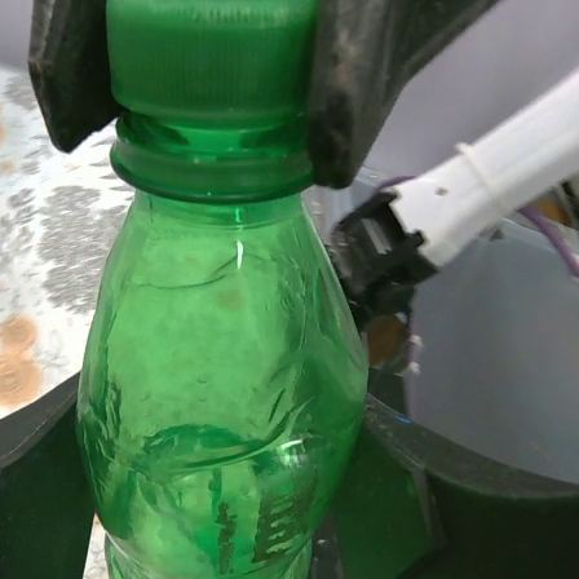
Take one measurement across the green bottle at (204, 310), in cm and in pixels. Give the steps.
Actual size ≈ 4.7 cm
Edges: (97, 310), (348, 310)
Size in the image = 348 − 97 = 251 px
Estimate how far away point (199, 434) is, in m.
0.085
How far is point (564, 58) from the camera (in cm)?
57.8
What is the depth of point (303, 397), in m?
0.088
